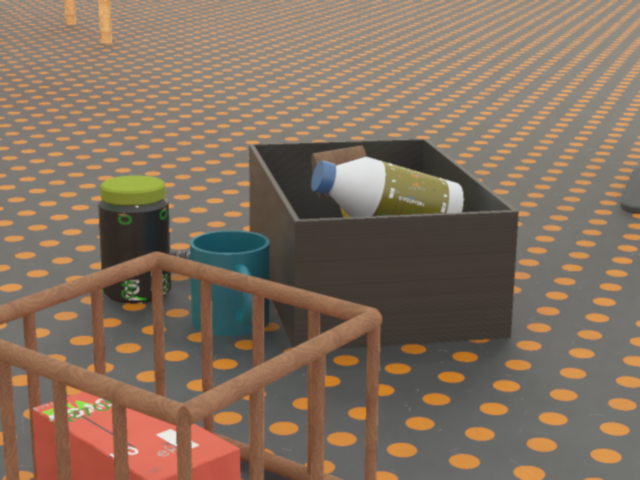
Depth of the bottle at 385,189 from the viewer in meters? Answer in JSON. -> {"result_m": 1.11}
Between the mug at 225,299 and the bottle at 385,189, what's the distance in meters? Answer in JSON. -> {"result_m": 0.18}
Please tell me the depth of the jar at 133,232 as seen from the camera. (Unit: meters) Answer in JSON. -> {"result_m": 1.13}
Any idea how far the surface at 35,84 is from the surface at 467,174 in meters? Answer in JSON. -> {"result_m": 1.36}
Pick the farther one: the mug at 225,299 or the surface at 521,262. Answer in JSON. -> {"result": "surface at 521,262"}
